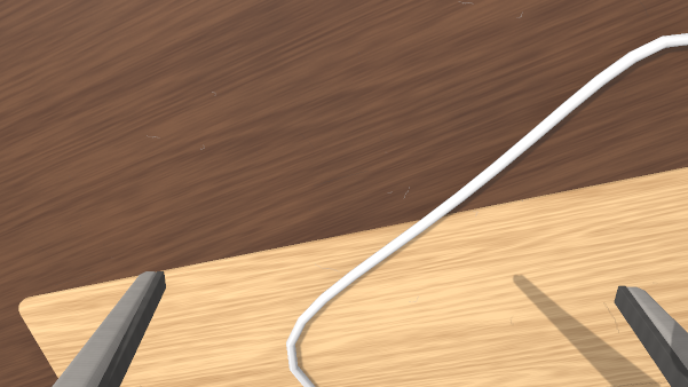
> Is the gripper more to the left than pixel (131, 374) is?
No.
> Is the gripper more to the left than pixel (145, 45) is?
No.
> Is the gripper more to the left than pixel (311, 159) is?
No.
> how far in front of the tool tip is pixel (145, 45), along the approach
In the gripper's forward direction, the gap from the tips to pixel (145, 45) measures 15.6cm.
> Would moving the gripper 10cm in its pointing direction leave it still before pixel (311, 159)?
Yes.
